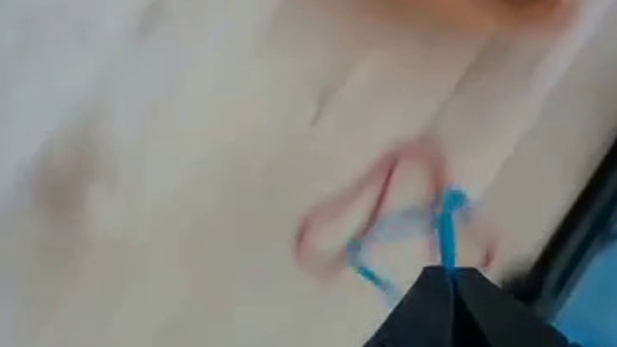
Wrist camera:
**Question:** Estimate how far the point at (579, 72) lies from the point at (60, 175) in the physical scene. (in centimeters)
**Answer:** I get 26.7 cm.

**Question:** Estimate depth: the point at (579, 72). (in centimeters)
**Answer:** 29.6 cm or so.

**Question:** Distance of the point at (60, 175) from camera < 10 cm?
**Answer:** no

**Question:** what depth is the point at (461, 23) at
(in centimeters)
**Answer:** 27.8 cm from the camera.

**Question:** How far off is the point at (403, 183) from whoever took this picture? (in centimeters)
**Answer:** Close to 28.6 cm.

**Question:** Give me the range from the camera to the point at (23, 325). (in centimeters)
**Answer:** 26.7 cm or so.

